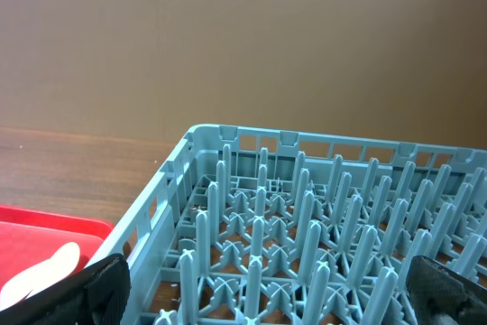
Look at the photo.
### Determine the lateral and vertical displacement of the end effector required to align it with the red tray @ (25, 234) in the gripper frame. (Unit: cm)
28.9 cm to the left, 14.9 cm down

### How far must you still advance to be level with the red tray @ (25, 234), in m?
0.202 m

